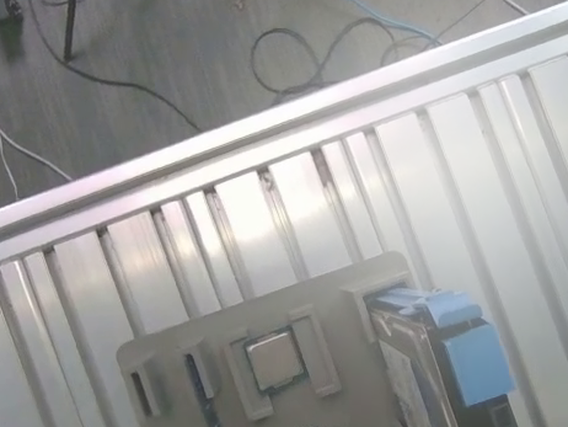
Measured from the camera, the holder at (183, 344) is 32.0 cm away.
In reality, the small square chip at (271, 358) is 3.1 cm wide.
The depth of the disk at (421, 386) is 22.0 cm.
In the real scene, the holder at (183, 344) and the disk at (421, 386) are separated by 16.4 cm, point to point.
